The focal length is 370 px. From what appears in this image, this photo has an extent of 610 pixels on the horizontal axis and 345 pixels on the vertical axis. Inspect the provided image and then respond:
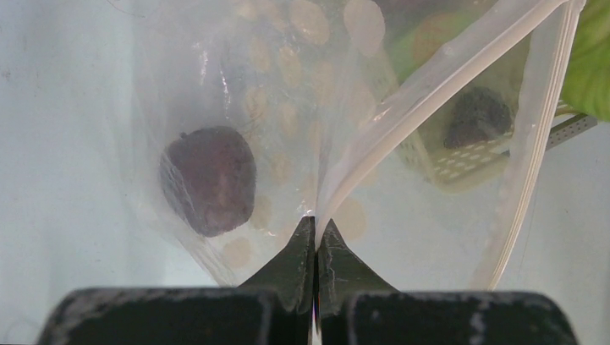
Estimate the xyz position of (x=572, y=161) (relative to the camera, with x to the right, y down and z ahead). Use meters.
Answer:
(0.284, -0.011, 0.370)

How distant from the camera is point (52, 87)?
314 millimetres

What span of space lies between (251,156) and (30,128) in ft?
0.607

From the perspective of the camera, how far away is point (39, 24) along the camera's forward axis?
12.14 inches

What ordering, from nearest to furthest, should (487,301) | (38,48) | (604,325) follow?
(487,301)
(38,48)
(604,325)

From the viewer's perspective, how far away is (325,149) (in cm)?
33.6

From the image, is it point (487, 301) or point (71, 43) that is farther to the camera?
point (71, 43)

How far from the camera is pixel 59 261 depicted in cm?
32.8

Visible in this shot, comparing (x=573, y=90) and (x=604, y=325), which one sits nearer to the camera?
(x=573, y=90)

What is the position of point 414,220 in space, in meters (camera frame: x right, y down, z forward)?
(0.111, 0.048, 0.359)

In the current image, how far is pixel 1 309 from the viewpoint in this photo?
0.327 metres

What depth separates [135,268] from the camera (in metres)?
0.336

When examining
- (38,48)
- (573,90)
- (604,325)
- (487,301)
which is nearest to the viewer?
(487,301)

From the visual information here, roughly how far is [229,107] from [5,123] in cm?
18.4

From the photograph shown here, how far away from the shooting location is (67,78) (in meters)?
0.314

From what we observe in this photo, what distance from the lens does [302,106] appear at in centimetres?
33.2

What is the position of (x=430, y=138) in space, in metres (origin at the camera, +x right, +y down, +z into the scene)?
(0.121, -0.033, 0.348)

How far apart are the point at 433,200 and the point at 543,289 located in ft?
0.556

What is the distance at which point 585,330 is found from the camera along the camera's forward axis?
39.4cm

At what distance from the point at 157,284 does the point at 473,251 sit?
0.313m

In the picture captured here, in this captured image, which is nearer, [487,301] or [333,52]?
[487,301]

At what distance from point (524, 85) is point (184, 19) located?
1.033 feet

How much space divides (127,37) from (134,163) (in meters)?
0.107
